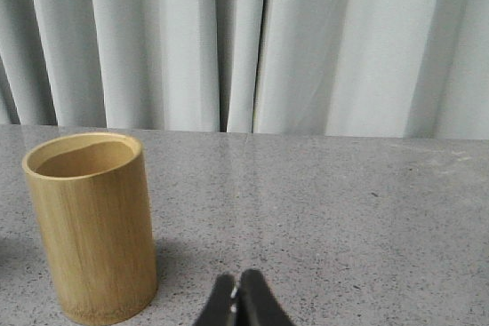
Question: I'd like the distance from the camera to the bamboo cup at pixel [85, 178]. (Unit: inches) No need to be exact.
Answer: 11in

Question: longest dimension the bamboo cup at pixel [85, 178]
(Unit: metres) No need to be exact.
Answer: 0.15m

